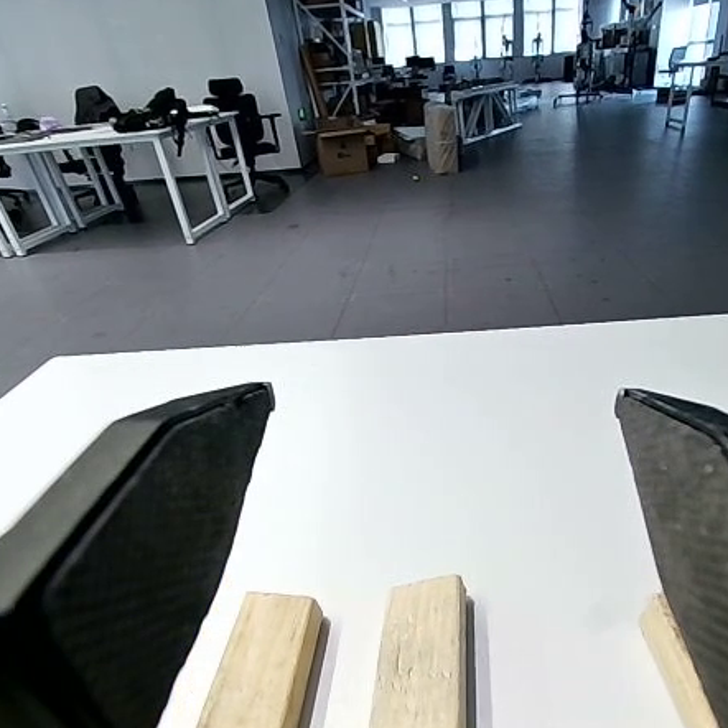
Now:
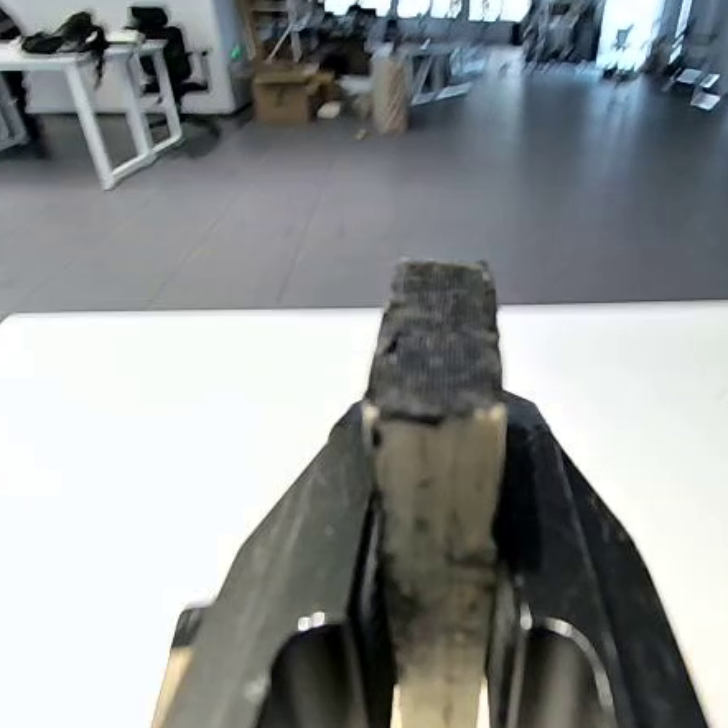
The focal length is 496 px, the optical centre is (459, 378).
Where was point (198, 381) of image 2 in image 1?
hidden
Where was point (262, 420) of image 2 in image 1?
hidden
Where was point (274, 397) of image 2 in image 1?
hidden
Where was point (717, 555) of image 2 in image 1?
[636, 566]
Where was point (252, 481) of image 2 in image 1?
hidden
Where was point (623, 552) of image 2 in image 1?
on the gripper
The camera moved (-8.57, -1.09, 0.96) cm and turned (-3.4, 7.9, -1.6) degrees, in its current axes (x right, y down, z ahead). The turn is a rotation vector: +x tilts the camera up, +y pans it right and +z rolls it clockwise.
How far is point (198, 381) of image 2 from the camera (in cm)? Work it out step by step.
Same point in image 1: hidden, so can't triangulate
Depth ≈ 37.3 cm
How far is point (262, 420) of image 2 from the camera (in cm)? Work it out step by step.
Same point in image 1: hidden, so can't triangulate
Depth ≈ 34.3 cm
